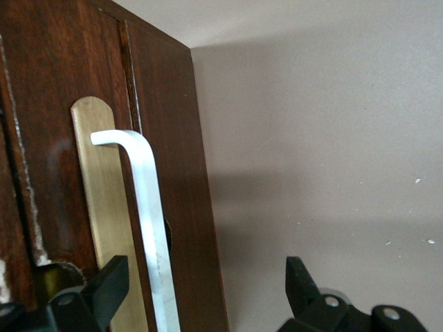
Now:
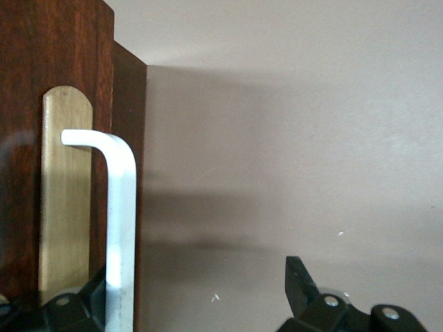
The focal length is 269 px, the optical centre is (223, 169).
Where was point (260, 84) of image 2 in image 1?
[308, 42]
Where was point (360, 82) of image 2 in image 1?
[424, 13]
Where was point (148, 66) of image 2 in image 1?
[191, 49]
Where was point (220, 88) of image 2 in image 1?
[267, 55]
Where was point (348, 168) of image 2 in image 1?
[419, 110]
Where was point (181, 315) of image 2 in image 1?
[263, 279]
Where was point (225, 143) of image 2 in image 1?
[281, 110]
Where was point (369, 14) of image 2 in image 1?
out of view
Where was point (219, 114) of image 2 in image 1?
[270, 82]
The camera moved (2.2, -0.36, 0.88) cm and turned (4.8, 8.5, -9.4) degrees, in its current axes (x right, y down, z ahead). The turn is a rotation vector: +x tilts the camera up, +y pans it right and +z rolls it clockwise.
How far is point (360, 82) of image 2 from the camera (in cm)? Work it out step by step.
Same point in image 1: (424, 13)
Lens distortion: small
With the camera's turn undone = (424, 13) rotated by (-4.8, -8.5, 9.4) degrees = (379, 81)
Shift in x = 379 - 360 = 19 px
Pixels from centre = 379 - 223 = 156 px
Depth = (focal length * move right - pixels from centre * move ahead) / shift = (269 * 2.2 - 156 * 0.88) / 19 = (591.8 - 137.28) / 19 = 454.52 / 19 = 23.9 cm
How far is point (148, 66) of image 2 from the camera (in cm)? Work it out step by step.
Same point in image 1: (191, 49)
Lens distortion: small
With the camera's turn undone = (191, 49) rotated by (-4.8, -8.5, 9.4) degrees = (170, 66)
Shift in x = 170 - 148 = 22 px
Pixels from centre = 170 - 223 = -53 px
Depth = (focal length * move right - pixels from centre * move ahead) / shift = (269 * 2.2 - (-53) * 0.88) / 22 = (591.8 - (-46.64)) / 22 = 638.44 / 22 = 29.0 cm
